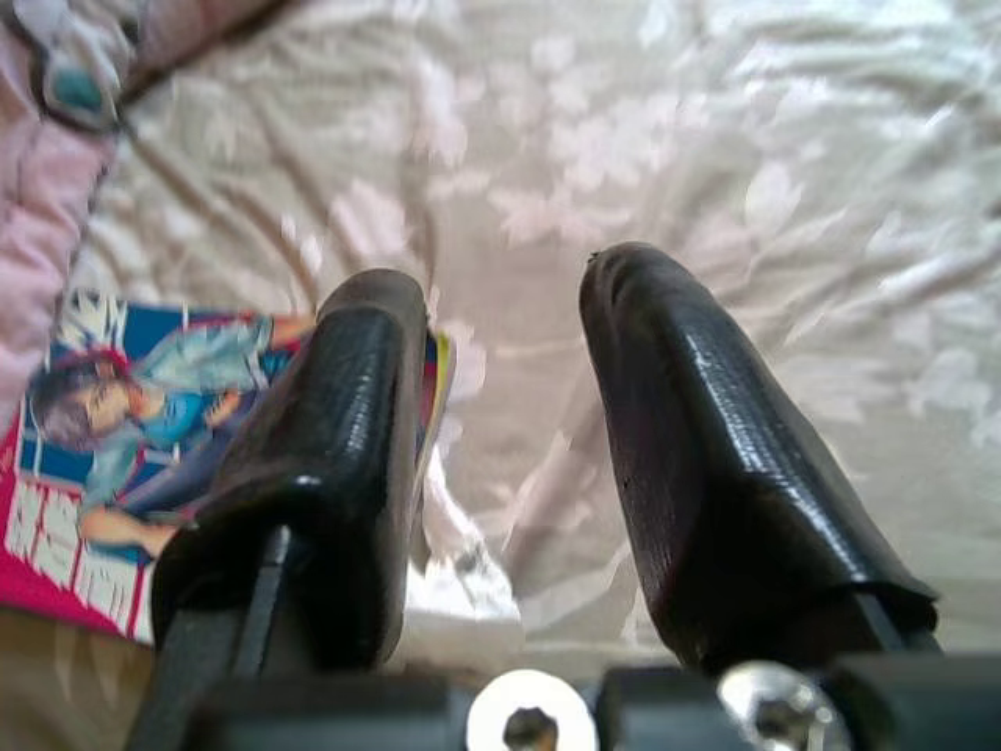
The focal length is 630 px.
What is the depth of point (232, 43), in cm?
42.1
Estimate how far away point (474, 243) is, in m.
0.31
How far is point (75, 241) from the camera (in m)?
0.35
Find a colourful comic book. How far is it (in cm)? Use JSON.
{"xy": [141, 398], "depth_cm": 28.4}
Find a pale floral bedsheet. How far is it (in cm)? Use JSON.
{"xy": [801, 147], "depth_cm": 30.5}
